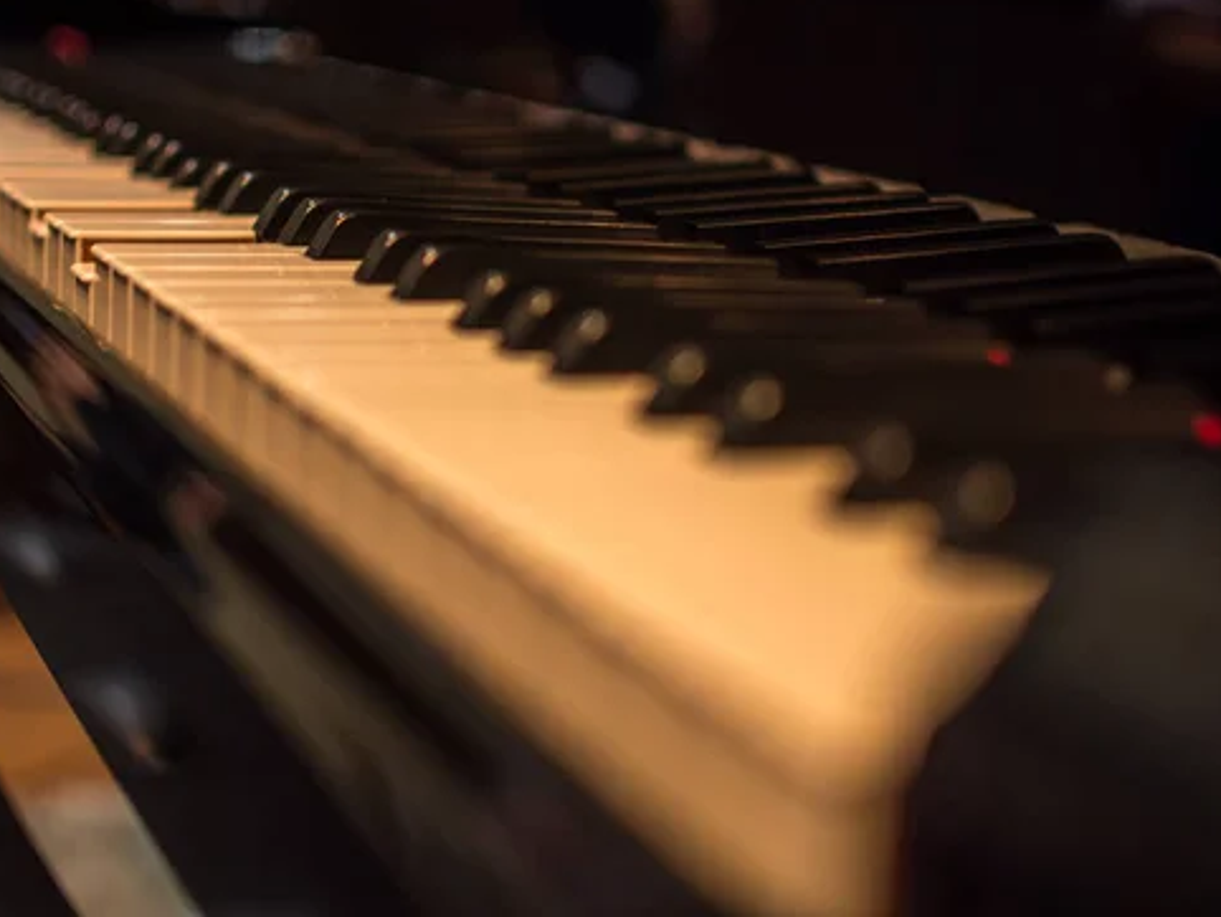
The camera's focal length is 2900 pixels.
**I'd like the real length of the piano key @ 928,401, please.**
approx. 8.5 cm

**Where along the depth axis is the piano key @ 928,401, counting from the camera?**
approx. 53.2 cm

